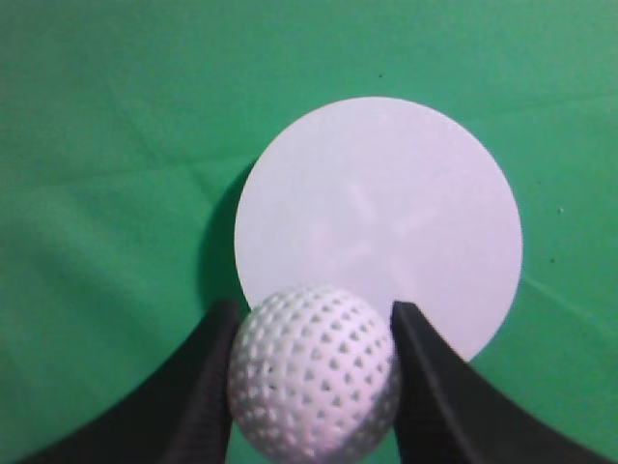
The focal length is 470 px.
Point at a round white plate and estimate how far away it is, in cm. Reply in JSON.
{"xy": [374, 198], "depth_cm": 19.5}
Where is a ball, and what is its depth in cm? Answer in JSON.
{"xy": [314, 381], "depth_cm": 8.6}
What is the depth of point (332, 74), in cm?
21.3
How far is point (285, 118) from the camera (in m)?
0.212
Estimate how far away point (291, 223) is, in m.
0.193
